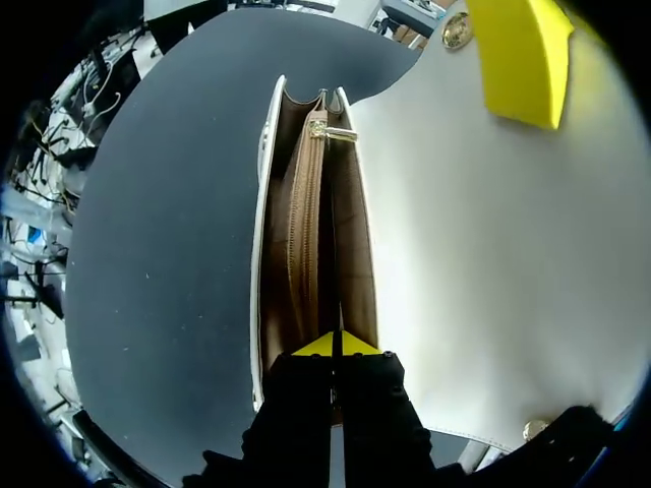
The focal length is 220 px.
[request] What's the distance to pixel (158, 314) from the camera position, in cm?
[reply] 14.4 cm
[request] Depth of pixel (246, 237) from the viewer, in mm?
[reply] 183 mm
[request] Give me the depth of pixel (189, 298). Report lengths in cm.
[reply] 15.8 cm
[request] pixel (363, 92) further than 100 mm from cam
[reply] Yes
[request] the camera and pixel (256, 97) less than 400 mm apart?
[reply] Yes
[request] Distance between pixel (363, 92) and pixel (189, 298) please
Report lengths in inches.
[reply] 13.5 in
